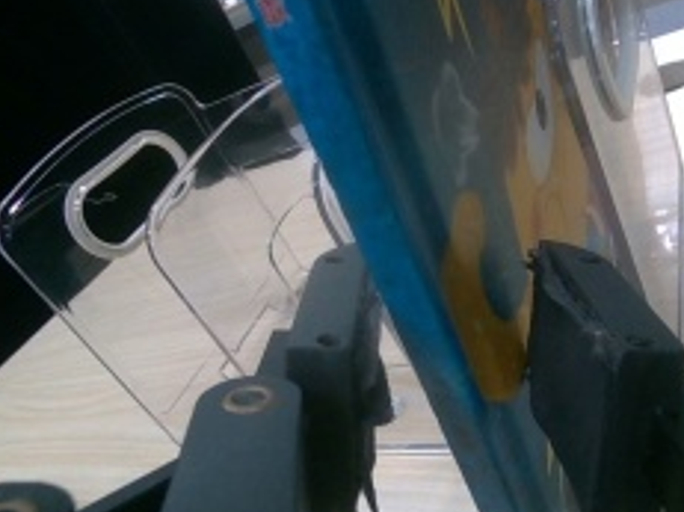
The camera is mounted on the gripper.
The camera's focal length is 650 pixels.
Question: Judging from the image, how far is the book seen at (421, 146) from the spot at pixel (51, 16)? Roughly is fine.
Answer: Approximately 64 inches.

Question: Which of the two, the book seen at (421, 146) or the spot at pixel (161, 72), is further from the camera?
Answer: The spot at pixel (161, 72).

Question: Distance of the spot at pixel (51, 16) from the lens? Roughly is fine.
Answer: Approximately 58 inches.

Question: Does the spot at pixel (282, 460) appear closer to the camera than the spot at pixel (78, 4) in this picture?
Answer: Yep.

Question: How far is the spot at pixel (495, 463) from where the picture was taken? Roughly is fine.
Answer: Approximately 3 inches.

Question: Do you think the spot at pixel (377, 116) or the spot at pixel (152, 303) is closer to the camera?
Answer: The spot at pixel (377, 116).

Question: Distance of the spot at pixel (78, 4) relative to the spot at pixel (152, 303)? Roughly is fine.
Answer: Approximately 53 inches.

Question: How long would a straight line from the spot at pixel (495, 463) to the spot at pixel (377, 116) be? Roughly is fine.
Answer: Approximately 2 inches.

